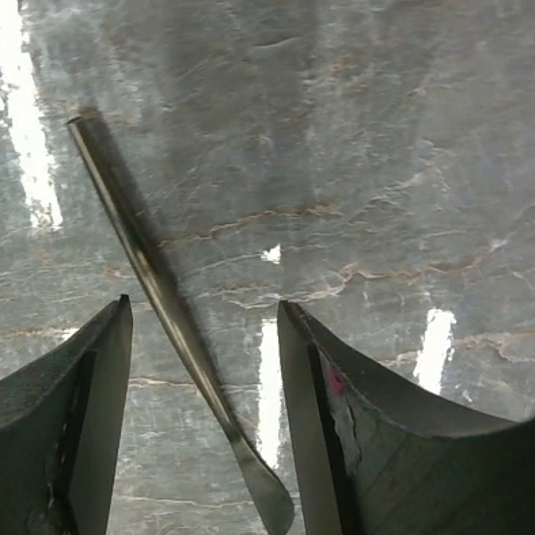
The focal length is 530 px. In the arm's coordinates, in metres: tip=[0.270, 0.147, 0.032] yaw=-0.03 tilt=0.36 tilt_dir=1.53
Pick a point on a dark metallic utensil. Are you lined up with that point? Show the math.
Dark metallic utensil: at (272, 499)
Going straight down, the gripper lands at: (203, 270)
Error right in the image ≈ 0.029 m
Error up in the image ≈ -0.120 m
Image right, in the arm's axes = (cos(yaw), sin(yaw)) = (cos(-0.03), sin(-0.03)) = (1.000, -0.030)
Image up, in the arm's axes = (-sin(yaw), cos(yaw)) = (0.030, 1.000)
Move = error right × image right + error up × image up = 0.029 × (1.000, -0.030) + (-0.120) × (0.030, 1.000) = (0.025, -0.121) m
New position = tip + move = (0.270, 0.147) + (0.025, -0.121) = (0.295, 0.026) m
Distance to move = √(0.025² + (-0.121)²) = 0.124 m
Lined up (within 0.02 m)? 0.124 ≥ 0.02, so no
